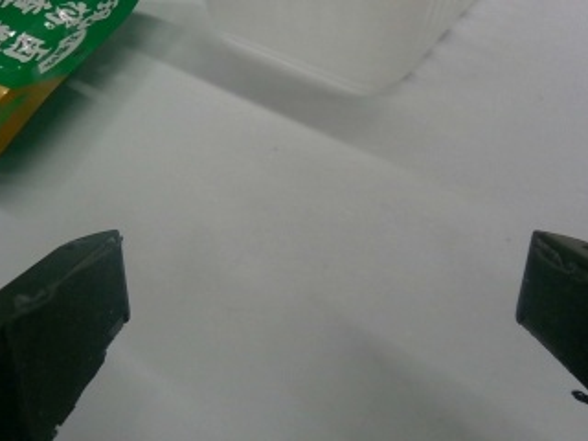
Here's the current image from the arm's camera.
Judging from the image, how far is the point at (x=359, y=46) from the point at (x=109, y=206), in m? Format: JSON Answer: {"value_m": 0.139}
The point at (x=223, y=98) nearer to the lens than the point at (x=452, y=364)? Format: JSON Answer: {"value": false}
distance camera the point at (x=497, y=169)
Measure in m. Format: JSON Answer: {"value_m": 0.182}
